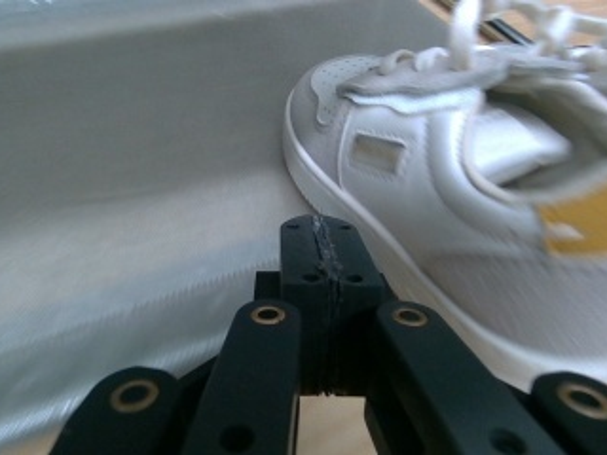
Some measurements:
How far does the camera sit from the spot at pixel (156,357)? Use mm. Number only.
124
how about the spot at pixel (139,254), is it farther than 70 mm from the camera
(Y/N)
Y.
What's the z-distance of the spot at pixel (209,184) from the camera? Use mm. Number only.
172
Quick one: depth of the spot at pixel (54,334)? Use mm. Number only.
126
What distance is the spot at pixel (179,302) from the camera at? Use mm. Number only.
138
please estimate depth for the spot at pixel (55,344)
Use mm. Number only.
124
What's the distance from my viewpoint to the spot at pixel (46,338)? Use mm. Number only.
125
